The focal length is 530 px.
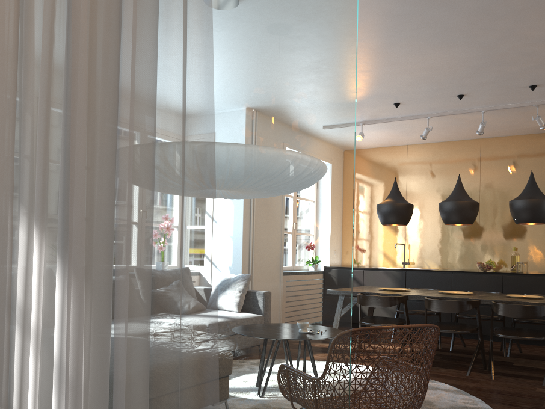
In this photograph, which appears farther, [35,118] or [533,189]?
[533,189]

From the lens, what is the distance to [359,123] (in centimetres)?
697

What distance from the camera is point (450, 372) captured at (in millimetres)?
4785

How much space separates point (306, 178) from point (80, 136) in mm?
1174

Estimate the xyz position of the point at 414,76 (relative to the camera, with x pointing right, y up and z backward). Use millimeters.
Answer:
(1363, 1224, -5210)

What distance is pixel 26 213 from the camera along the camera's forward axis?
0.82m

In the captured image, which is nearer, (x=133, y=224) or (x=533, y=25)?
(x=133, y=224)

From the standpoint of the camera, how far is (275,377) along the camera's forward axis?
6.34 feet

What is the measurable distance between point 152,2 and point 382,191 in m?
7.67

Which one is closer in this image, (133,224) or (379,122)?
(133,224)

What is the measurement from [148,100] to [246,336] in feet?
4.11

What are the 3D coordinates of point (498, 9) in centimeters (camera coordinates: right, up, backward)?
(157, 135, -380)

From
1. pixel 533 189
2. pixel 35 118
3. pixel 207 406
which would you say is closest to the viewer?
pixel 35 118

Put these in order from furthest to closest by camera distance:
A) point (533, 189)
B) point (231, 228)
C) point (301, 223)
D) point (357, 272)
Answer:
point (357, 272), point (533, 189), point (231, 228), point (301, 223)

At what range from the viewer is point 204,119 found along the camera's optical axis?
115 centimetres

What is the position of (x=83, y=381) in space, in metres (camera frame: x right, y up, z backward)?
(-0.30, -0.28, -0.82)

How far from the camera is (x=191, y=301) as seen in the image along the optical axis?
44.3 inches

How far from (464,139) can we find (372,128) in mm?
1539

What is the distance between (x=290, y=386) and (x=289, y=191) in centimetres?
71

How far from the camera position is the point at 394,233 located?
8.24 m

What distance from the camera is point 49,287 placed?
832 millimetres

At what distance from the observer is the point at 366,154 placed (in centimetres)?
862

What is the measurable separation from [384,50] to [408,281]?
148 inches
